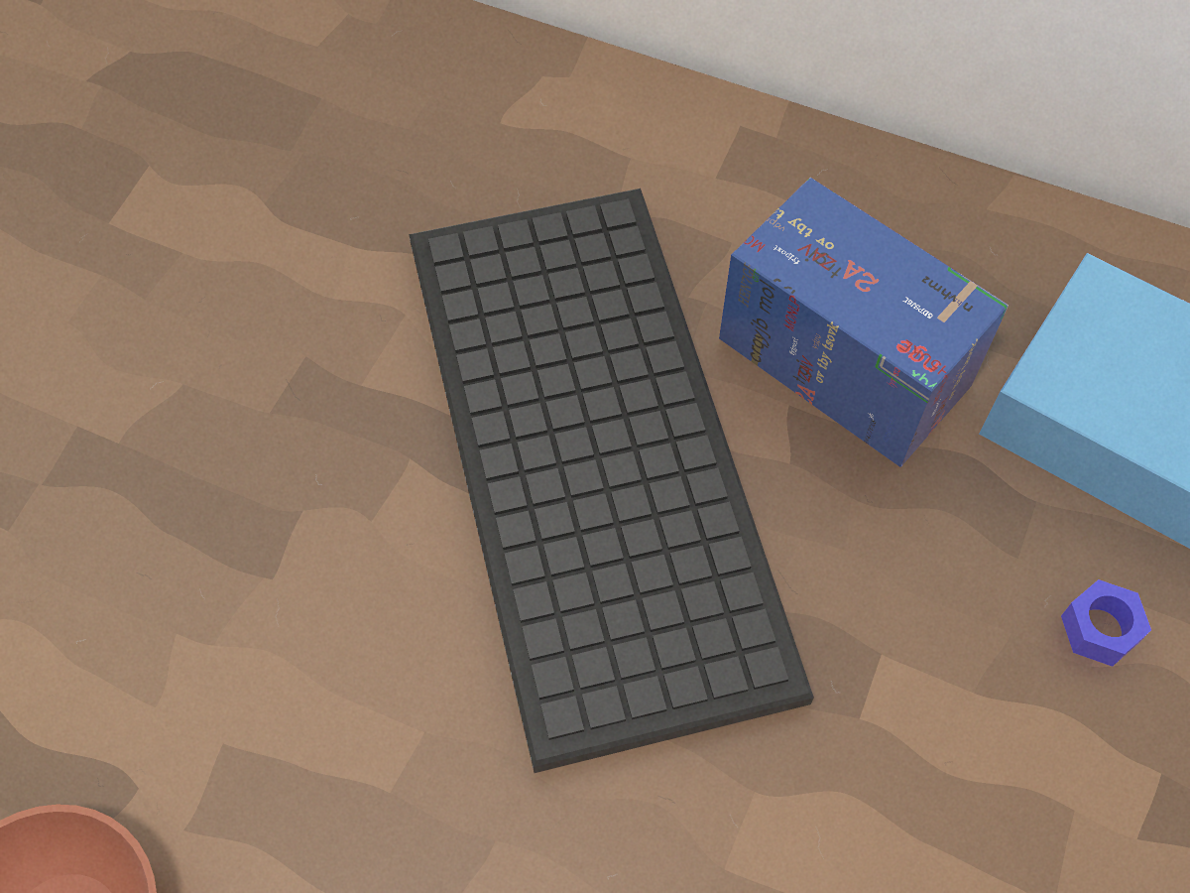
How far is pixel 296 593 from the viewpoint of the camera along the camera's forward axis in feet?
2.17

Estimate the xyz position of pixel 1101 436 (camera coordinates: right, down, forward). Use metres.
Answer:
(0.239, -0.005, 0.653)

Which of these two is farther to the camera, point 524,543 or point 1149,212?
point 1149,212

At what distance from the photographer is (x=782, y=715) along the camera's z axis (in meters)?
0.63

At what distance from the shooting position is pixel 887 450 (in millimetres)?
691

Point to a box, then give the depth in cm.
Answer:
(857,319), 64.7 cm

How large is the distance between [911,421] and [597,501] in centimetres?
15.4

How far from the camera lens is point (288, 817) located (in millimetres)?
610

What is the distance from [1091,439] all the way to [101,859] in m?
0.48

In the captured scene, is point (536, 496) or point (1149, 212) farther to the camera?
point (1149, 212)

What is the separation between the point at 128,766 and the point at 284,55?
432 millimetres

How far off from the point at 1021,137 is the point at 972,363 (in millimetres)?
176

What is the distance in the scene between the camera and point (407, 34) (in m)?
0.84

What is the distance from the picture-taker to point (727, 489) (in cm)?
67.2

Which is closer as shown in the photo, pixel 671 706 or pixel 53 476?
pixel 671 706

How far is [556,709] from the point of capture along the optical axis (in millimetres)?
616

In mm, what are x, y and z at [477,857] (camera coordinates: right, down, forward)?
(-51, 179, 602)

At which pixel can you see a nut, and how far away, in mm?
(1115, 605), 648 mm

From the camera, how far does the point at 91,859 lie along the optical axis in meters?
0.59
